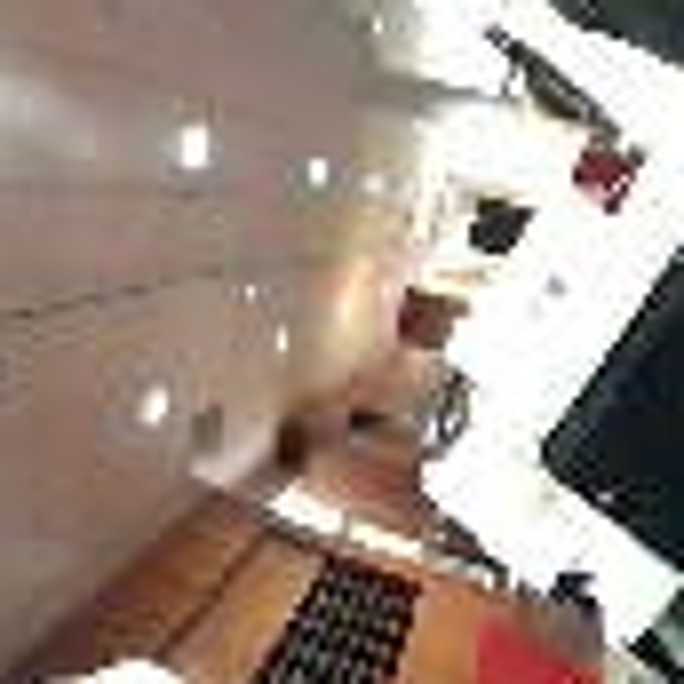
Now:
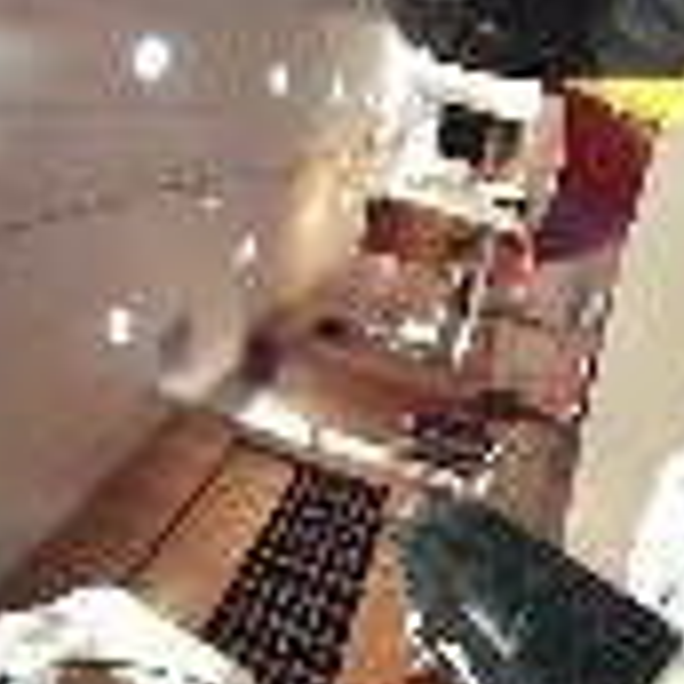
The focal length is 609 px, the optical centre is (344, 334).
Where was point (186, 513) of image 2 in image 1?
[214, 600]
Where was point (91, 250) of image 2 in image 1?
[129, 332]
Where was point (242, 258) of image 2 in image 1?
[277, 347]
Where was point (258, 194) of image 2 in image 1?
[294, 285]
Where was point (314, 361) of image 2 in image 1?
[345, 452]
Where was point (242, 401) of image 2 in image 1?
[273, 490]
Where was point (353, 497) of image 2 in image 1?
[386, 590]
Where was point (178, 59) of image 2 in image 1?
[221, 149]
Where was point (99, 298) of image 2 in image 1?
[134, 379]
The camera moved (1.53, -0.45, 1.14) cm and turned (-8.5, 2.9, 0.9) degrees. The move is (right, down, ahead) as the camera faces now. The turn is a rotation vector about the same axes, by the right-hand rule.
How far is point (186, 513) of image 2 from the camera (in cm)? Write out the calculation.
Match in image 1: (214, 600)
Lens distortion: too large to triangulate
Depth ≈ 350.1 cm
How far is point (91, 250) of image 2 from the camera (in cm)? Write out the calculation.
Match in image 1: (129, 332)
Lens distortion: too large to triangulate
Depth ≈ 291.1 cm
